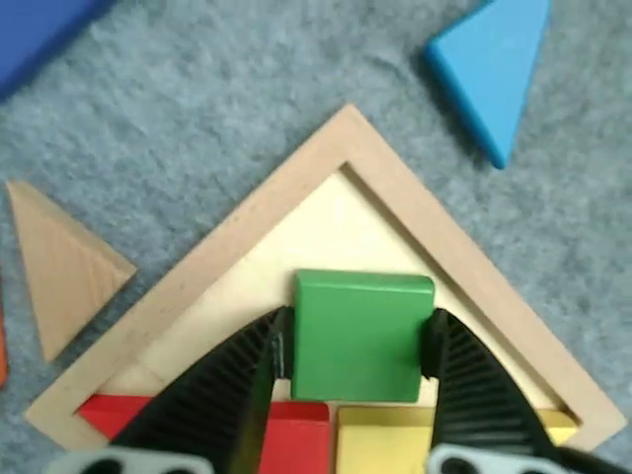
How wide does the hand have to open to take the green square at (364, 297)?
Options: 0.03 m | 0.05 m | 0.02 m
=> 0.03 m
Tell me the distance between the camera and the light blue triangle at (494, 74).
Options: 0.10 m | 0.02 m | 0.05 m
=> 0.10 m
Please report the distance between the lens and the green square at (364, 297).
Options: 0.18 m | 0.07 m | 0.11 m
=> 0.11 m
